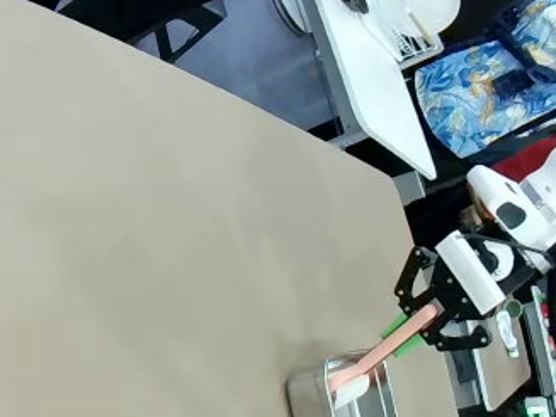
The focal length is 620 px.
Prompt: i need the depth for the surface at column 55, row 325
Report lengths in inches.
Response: 16.1

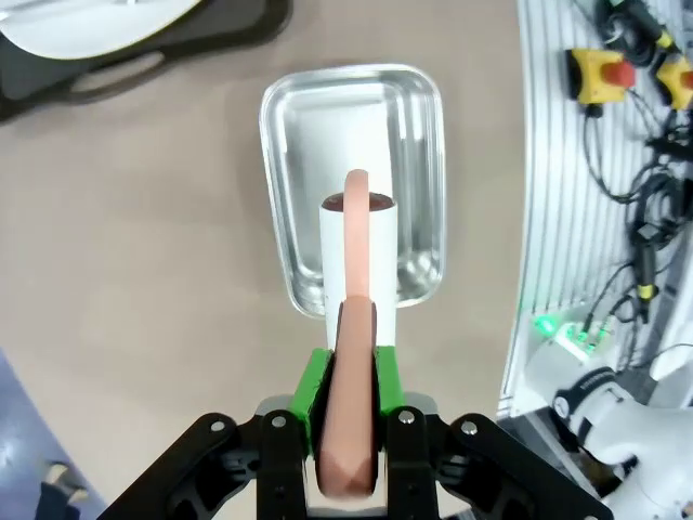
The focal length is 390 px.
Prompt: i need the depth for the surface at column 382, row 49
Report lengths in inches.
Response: 11.3

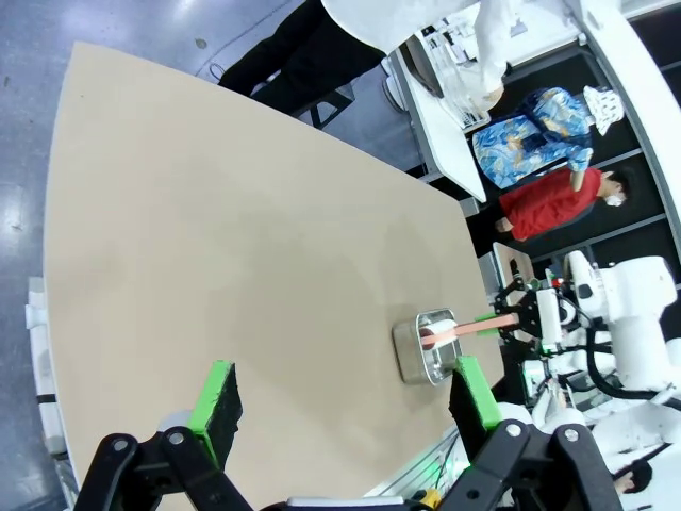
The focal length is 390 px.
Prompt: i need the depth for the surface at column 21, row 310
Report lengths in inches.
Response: 30.9

